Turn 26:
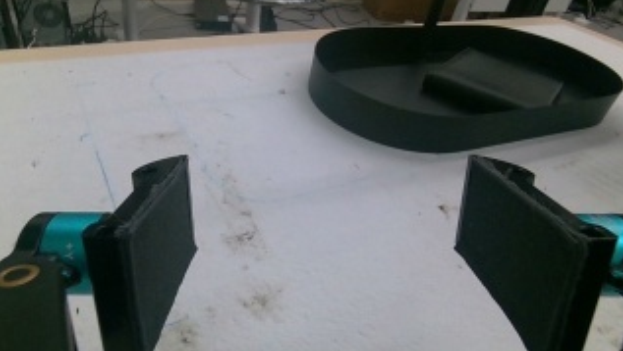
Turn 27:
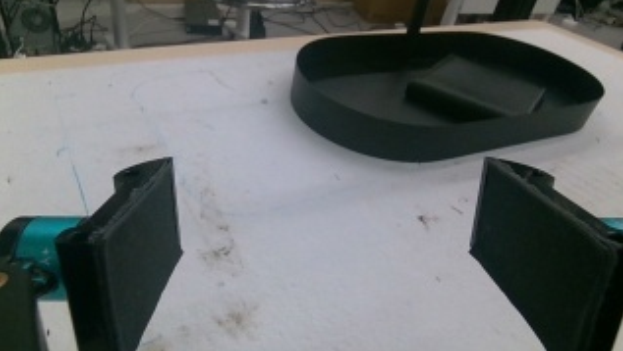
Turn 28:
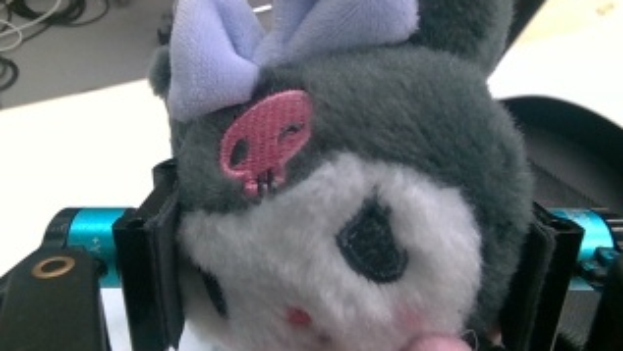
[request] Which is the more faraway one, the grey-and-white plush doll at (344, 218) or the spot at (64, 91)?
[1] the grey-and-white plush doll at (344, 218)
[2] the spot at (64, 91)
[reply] 2
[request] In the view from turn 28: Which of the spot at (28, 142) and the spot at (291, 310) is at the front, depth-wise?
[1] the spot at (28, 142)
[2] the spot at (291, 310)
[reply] 2
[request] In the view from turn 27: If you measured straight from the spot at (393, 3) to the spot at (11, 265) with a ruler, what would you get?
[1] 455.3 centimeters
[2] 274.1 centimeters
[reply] 2
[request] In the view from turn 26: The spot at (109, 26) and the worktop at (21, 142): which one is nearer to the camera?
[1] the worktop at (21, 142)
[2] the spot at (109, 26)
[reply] 1
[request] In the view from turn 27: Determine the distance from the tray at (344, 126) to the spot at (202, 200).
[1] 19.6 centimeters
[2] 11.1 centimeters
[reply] 2
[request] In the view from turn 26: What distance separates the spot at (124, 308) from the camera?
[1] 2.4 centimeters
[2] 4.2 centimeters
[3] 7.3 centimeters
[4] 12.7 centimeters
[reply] 3
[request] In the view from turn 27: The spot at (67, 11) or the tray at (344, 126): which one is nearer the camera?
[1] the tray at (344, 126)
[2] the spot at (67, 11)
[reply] 1
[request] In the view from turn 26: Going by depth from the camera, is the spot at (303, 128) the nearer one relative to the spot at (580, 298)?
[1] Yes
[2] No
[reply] 2
